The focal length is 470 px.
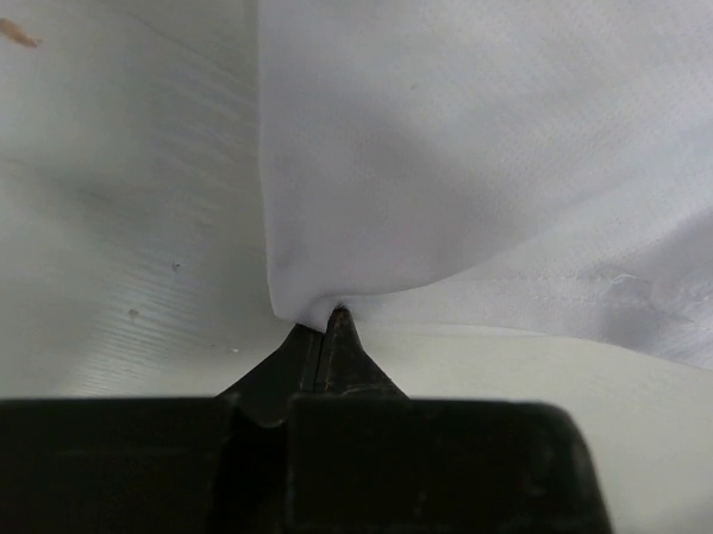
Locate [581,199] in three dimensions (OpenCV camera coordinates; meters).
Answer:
(0.060, -0.018, 0.126)

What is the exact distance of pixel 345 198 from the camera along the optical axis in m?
0.117

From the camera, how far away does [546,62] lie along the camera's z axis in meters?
0.097

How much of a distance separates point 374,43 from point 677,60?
0.065 meters

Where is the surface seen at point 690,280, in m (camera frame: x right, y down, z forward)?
(0.109, 0.004, 0.153)

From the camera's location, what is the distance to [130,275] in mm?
125

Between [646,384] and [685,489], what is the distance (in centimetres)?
19.9

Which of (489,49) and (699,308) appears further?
(699,308)

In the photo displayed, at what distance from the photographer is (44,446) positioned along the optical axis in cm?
3.2

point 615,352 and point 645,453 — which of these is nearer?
point 615,352

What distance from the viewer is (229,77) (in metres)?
0.090

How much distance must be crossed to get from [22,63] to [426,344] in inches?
5.33

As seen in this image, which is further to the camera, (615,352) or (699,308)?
(615,352)

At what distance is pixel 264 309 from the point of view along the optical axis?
14.2 centimetres

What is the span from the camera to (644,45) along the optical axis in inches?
3.79

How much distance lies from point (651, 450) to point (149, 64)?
31.3 centimetres

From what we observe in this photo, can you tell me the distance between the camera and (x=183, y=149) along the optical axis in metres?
0.100

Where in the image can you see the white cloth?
(473, 156)
